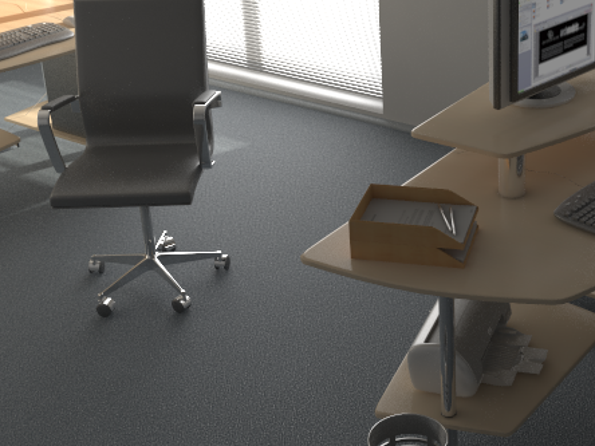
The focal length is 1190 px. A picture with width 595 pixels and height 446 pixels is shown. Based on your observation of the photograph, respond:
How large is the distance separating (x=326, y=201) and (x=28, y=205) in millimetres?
1309

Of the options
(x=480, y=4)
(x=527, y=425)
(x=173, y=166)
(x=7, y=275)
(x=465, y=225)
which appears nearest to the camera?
(x=465, y=225)

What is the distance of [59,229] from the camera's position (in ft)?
16.7

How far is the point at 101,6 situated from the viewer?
14.5 ft

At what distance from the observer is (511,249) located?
3.18 m

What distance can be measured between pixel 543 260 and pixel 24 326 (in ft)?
6.93

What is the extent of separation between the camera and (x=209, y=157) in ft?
13.9

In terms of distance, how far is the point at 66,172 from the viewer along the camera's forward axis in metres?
4.28

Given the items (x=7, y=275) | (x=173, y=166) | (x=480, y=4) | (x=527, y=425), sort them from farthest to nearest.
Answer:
(x=480, y=4) → (x=7, y=275) → (x=173, y=166) → (x=527, y=425)

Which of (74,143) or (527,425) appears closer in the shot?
(527,425)

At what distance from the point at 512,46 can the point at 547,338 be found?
891 millimetres

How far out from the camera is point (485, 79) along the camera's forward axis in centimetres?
535

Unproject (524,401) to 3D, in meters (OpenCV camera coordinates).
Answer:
(0.63, 0.50, 3.34)

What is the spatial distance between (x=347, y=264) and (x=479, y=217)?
0.44 meters

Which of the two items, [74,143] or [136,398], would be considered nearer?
[136,398]

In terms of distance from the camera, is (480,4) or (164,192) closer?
(164,192)

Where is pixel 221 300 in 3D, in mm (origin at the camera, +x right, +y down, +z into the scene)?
(-278, 285, 4482)

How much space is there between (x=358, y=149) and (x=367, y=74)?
1.63 feet

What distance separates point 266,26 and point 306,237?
67.6 inches

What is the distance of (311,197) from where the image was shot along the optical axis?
519 cm

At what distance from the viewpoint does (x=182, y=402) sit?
12.9 feet

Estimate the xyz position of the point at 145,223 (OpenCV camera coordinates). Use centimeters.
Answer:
(-56, 0, 449)

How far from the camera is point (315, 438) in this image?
372cm
